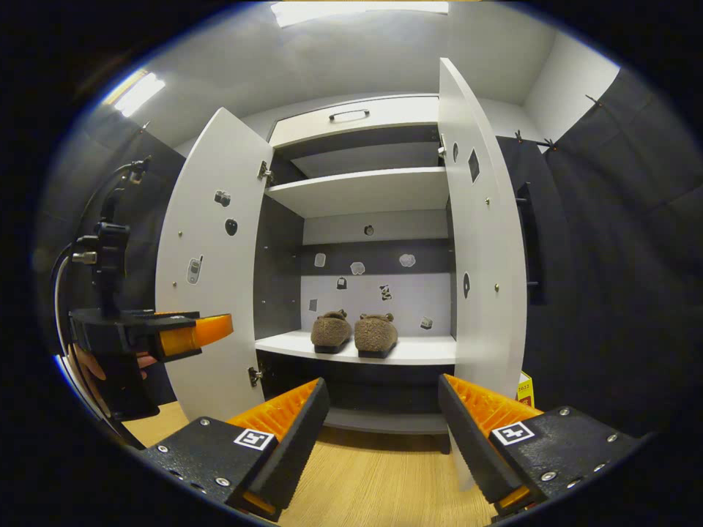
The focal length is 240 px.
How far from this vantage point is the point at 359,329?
18.11 inches

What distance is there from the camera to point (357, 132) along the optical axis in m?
0.541

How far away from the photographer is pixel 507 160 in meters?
0.825

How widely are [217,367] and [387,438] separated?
1.571 feet

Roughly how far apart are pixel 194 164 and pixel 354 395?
0.732m

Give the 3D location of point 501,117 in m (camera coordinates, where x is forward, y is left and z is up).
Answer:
(1.308, -1.226, 1.453)

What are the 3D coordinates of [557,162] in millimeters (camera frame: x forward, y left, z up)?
(700, -983, 587)

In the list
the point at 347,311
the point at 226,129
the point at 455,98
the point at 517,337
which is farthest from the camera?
the point at 347,311

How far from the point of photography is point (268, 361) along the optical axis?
1.856 ft

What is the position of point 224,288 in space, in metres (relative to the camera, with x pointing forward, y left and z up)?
(0.443, 0.272, -0.056)

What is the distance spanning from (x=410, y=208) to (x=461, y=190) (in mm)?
401

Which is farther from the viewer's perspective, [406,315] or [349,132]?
[406,315]

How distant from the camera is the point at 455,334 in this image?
1.790ft

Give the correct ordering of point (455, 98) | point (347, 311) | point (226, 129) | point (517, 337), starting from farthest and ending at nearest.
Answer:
point (347, 311)
point (226, 129)
point (455, 98)
point (517, 337)

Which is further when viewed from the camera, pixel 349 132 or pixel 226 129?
pixel 349 132

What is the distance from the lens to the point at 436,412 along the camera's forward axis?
16.56 inches

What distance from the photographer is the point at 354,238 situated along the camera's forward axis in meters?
0.799

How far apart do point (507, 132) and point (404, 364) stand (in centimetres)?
200.7

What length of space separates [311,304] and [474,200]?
2.204 feet

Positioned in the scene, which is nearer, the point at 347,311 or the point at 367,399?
the point at 367,399

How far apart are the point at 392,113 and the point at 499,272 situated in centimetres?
57.0

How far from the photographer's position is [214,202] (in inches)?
16.12

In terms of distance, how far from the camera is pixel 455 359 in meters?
0.375
